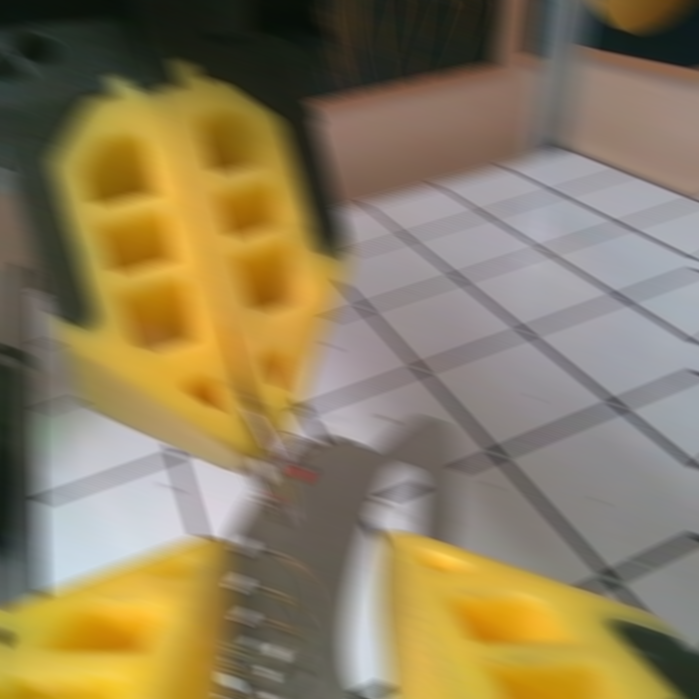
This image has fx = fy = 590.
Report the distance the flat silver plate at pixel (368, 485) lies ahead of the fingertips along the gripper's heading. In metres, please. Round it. 0.03 metres.
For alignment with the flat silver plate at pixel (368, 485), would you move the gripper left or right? Right.
